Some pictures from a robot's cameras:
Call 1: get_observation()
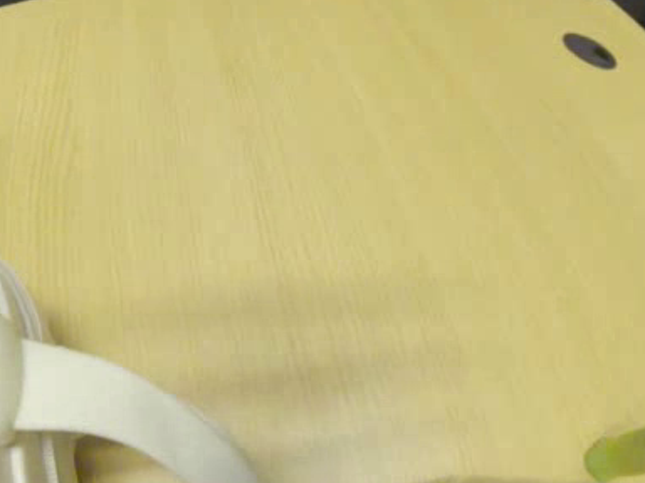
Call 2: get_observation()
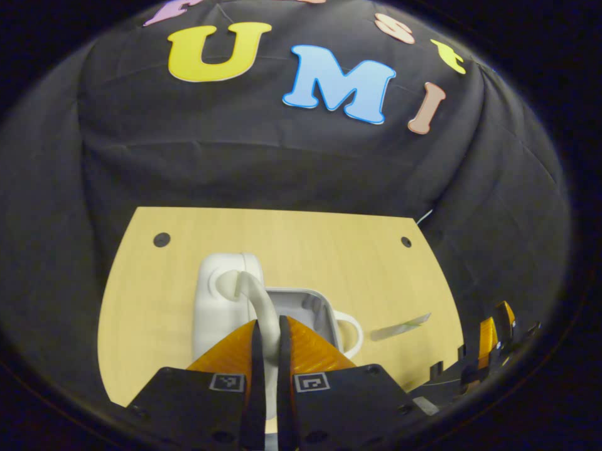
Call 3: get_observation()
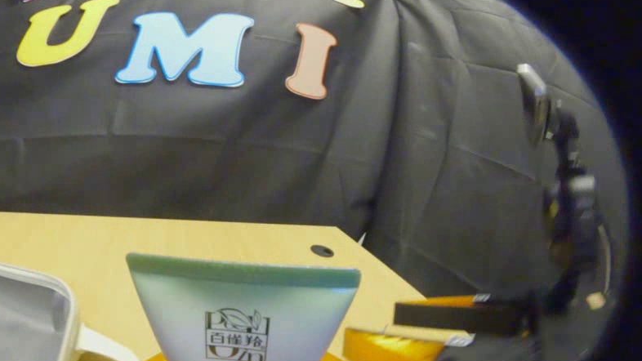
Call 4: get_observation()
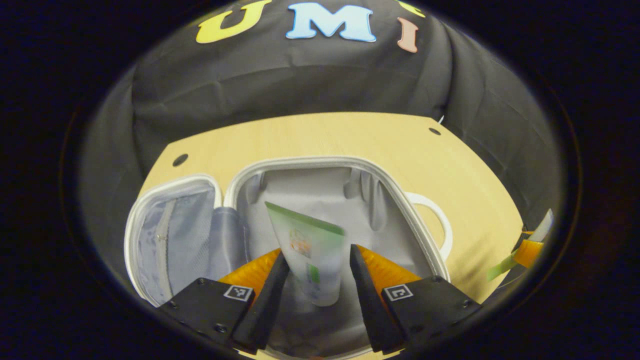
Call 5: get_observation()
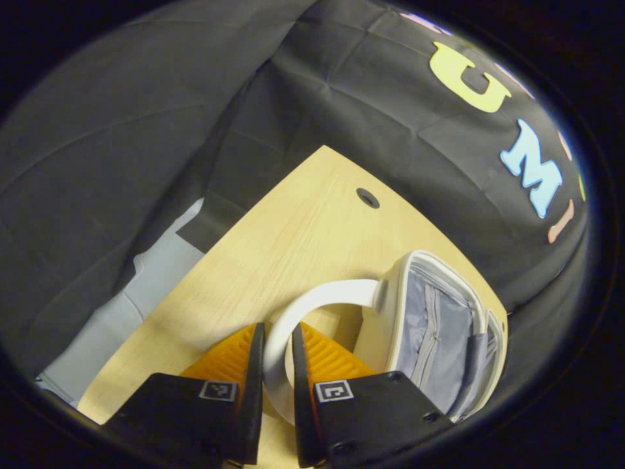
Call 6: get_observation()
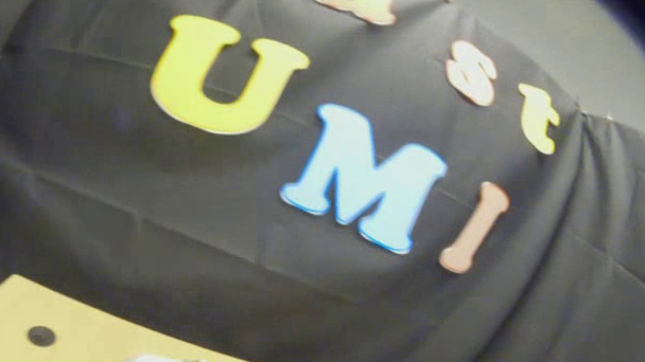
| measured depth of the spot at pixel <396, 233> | 42.7 in |
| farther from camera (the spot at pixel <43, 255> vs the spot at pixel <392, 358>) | The spot at pixel <392, 358> |
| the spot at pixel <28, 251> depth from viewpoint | 29.0 in |
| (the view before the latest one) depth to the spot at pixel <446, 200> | 29.5 in |
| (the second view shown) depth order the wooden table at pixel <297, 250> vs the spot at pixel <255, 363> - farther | The wooden table at pixel <297, 250> |
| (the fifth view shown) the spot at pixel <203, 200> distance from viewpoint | 42.9 in |
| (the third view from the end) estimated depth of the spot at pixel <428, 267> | 6.5 in |
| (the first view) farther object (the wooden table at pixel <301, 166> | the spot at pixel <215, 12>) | The spot at pixel <215, 12> |
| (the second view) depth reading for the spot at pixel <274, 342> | 4.3 in |
